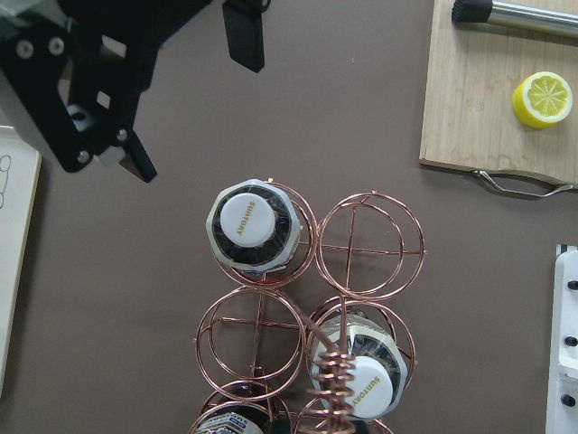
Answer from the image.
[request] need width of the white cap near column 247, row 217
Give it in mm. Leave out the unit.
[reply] 34
